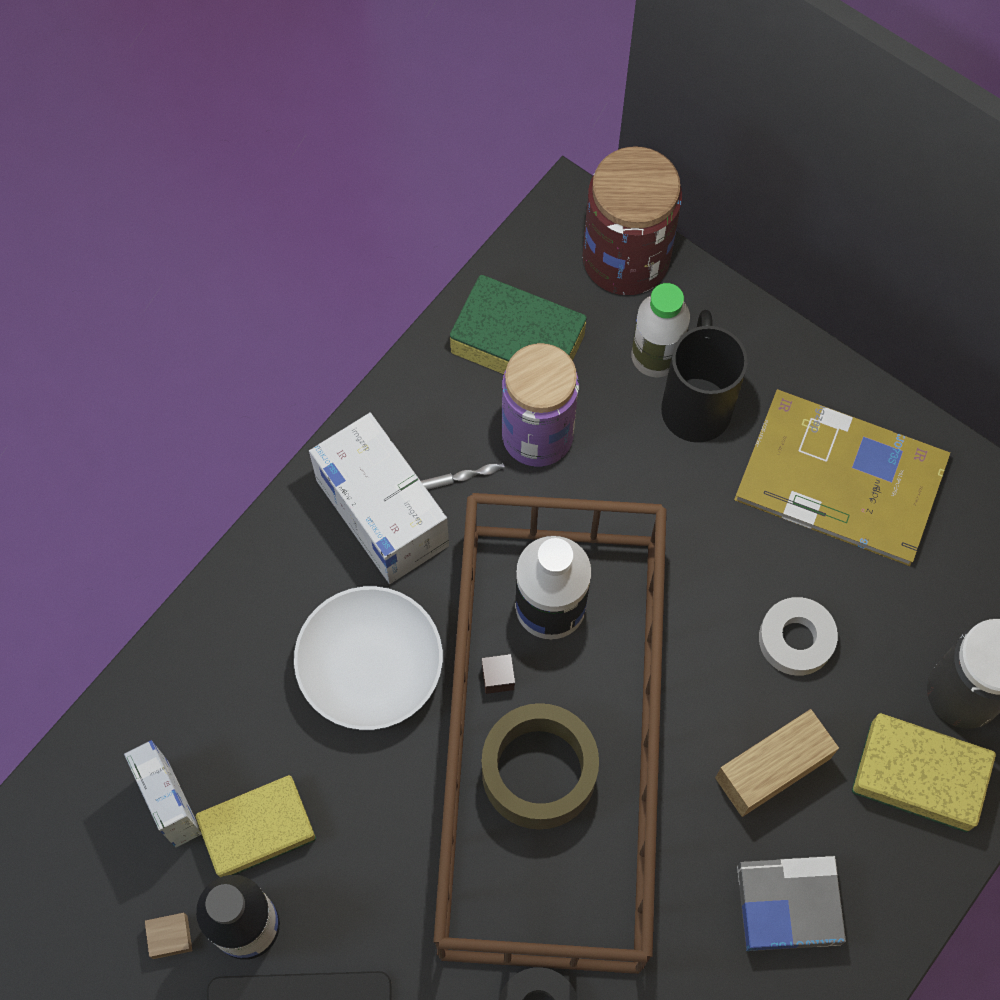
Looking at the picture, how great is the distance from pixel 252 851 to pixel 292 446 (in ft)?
2.986

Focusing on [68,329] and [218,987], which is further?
[68,329]

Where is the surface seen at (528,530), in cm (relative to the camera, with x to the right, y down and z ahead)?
(2.7, 2.9, 165.4)

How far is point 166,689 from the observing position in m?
1.609

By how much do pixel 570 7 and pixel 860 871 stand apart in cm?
151.7

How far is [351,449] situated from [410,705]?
240mm

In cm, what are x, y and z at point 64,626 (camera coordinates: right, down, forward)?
(-56.2, 16.3, 226.2)

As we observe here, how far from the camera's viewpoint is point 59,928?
60.27 inches

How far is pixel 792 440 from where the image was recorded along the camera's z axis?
1.686m

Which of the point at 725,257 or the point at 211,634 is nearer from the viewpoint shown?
the point at 211,634

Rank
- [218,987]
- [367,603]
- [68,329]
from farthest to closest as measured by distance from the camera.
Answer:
[68,329] > [367,603] > [218,987]

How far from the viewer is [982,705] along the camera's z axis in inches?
59.72

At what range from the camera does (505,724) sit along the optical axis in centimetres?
154.8

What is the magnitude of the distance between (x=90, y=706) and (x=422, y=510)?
0.354 meters

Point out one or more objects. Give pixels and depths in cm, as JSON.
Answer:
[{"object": "sponge", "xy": [255, 827], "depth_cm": 153.6}, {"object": "book", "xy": [843, 477], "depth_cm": 167.2}]

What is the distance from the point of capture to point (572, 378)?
156.9 centimetres

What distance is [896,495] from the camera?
1666 millimetres

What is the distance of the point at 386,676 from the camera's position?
1.609 metres
